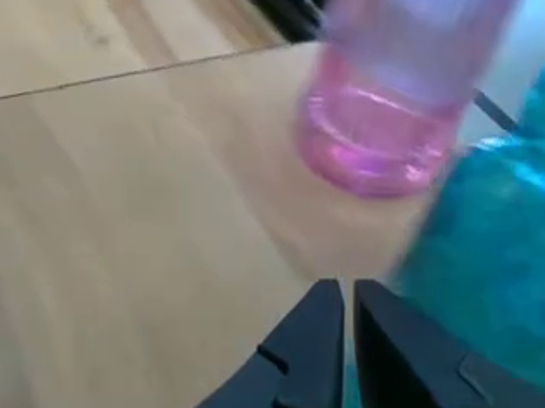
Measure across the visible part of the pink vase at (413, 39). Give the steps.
Actual size: about 5.9 cm
Edge pixels: (324, 12), (488, 62)
Size in pixels = sqrt((488 - 324)^2 + (62 - 12)^2) = 171 px
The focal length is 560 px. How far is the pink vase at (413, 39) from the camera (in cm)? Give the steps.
Distance from the camera = focal length * actual size / size in pixels = 560 * 5.9 / 171 = 19.3 cm
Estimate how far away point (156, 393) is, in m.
0.157
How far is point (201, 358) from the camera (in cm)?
16.6
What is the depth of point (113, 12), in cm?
35.7
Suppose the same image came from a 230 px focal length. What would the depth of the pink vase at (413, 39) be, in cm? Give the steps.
Distance from the camera = focal length * actual size / size in pixels = 230 * 5.9 / 171 = 7.9 cm
